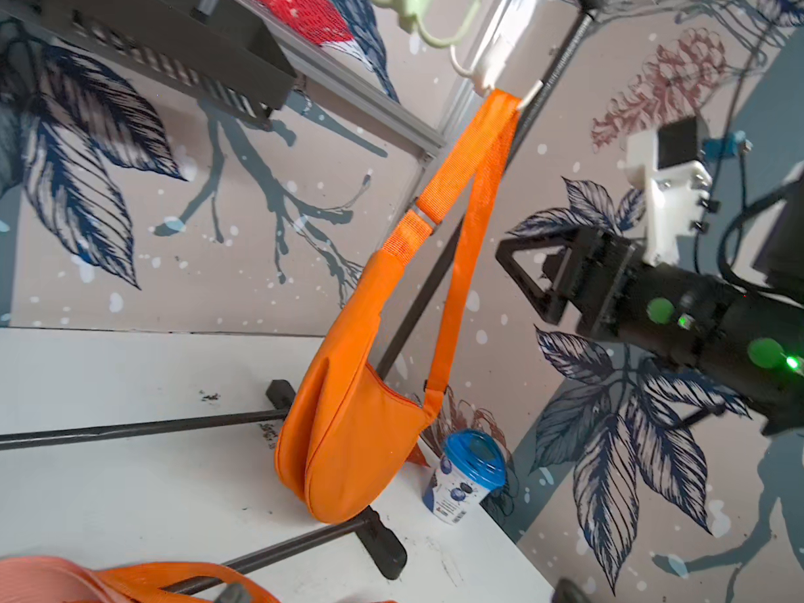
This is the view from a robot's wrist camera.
Relative to the photo, should the hook at (497, 66) be pushed down or up so it arrives at the strap at (487, 169)?
Answer:
down
Which direction, right or left, takes the gripper closer to the hook at (497, 66)?
Answer:
right
which way should the gripper go, right or left, to line up with the strap at (487, 169)?
Answer:
right
Hey, the gripper's getting a bit close to the bag at (348, 429) — which way should it scoot sideways to line up?
Answer:
left
